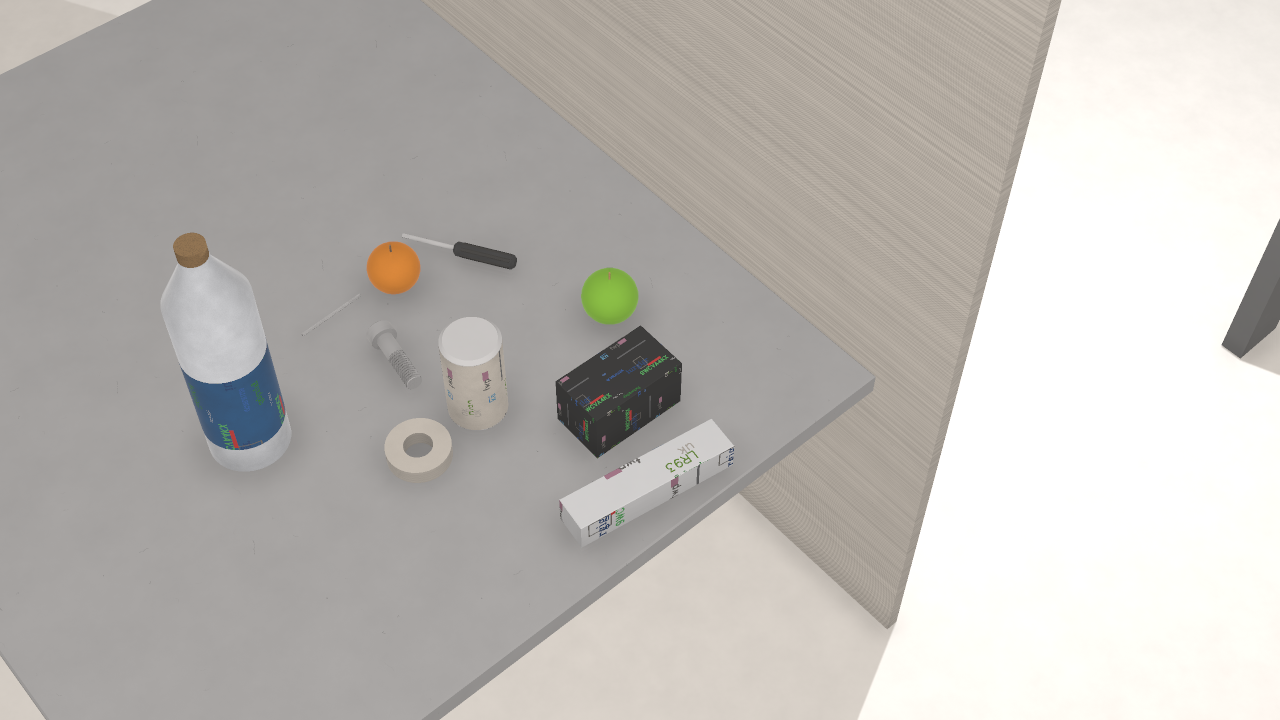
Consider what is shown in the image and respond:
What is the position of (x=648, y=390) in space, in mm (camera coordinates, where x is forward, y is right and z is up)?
(1734, 9, -32)

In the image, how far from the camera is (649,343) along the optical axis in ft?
5.781

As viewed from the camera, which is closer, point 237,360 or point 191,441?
point 237,360

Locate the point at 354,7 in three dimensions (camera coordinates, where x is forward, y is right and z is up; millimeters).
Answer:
(2200, -383, 472)

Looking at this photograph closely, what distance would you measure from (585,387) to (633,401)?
5.3 centimetres

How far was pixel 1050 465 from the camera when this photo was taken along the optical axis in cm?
264.8

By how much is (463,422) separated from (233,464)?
245 mm

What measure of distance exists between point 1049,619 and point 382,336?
1.191m

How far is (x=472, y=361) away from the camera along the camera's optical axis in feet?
5.512

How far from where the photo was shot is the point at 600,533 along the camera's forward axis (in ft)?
5.534

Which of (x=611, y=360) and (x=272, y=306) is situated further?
(x=272, y=306)

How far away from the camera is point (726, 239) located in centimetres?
221.2

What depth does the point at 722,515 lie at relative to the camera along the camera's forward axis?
101.81 inches

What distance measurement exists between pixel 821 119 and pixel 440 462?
1.949 feet

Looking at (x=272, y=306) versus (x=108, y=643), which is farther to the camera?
(x=272, y=306)

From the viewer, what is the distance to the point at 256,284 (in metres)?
1.901

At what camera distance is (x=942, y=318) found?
75.60 inches
